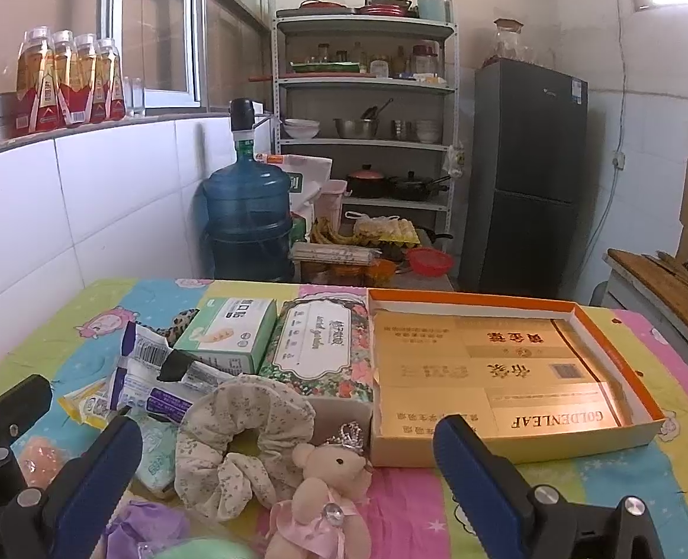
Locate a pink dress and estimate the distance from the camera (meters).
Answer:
(320,523), 0.161 meters

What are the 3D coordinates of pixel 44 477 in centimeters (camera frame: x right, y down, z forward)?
(-20.5, 13.6, 15.9)

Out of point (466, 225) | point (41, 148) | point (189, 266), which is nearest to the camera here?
point (41, 148)

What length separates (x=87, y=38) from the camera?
0.431 m

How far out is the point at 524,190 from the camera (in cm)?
176.8

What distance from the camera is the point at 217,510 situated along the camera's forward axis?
0.598 feet

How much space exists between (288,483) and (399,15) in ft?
7.271

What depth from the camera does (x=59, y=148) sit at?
0.425m

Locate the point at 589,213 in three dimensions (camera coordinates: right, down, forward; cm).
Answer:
(153.7, -44.0, 185.5)

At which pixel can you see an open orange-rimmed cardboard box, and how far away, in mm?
[500, 375], 335 mm

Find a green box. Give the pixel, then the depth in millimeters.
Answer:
(235, 333), 274 millimeters

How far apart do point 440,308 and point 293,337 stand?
8.57 inches

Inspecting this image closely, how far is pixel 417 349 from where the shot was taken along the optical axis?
37.5 centimetres

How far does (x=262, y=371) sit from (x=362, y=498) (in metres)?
0.117

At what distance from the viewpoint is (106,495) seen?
6.6cm

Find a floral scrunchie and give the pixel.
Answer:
(235, 433)

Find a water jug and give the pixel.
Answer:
(246, 225)

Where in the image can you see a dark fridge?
(529, 173)

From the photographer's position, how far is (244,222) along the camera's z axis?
101.7cm

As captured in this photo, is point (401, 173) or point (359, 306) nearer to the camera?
point (359, 306)

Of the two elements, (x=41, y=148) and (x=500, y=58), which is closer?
(x=41, y=148)

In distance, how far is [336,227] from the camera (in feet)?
5.155

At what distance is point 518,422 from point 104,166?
75.1cm
